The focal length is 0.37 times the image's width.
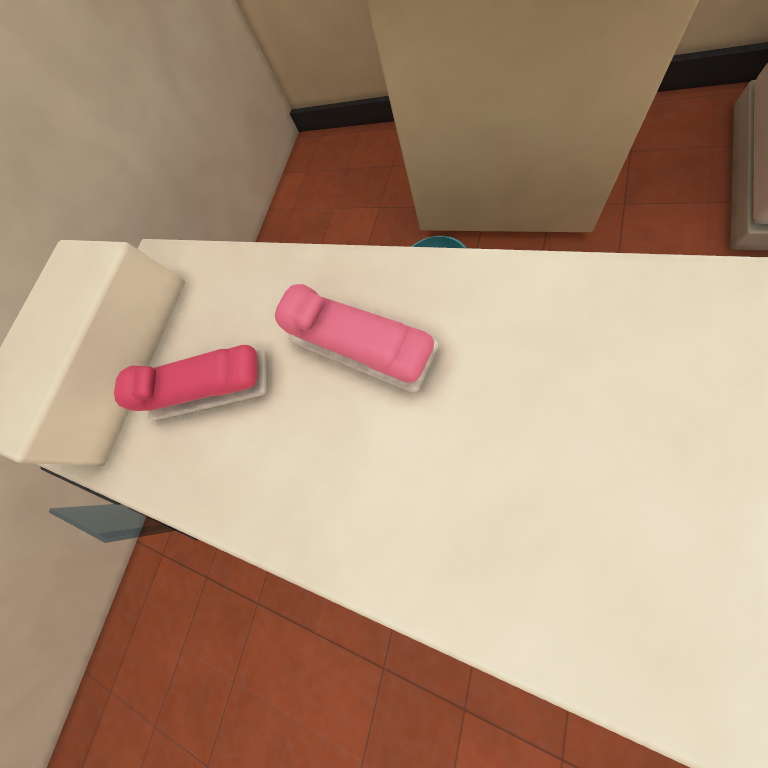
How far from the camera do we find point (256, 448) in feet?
1.749

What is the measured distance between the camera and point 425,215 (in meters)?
1.515

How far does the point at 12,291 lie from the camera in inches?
42.70

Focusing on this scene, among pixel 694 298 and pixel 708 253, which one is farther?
pixel 708 253

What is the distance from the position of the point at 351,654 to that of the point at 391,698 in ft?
0.644

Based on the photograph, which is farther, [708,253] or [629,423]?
[708,253]

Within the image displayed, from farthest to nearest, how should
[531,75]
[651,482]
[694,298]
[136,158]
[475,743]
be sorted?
1. [136,158]
2. [475,743]
3. [531,75]
4. [694,298]
5. [651,482]

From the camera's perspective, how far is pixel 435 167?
49.56 inches

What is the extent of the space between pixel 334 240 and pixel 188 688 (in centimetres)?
228.5

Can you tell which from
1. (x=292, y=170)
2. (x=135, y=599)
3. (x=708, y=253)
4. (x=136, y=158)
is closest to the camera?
(x=708, y=253)

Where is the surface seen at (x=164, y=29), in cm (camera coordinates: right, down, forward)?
(-95.5, -154.2, 136.4)

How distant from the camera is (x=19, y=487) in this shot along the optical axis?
1.188 meters

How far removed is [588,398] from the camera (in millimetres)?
413

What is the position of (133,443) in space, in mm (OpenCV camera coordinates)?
(-490, 116, 614)

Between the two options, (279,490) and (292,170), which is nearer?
(279,490)

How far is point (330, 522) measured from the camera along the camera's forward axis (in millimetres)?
463

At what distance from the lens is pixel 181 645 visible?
142.2cm

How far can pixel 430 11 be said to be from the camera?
830mm

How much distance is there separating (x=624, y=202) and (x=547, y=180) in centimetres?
52.2

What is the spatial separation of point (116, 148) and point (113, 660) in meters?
2.297

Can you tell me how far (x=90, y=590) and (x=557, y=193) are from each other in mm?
2702

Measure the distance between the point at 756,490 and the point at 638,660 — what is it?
8.81 inches

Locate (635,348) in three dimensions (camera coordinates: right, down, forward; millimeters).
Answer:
(332, -47, 414)
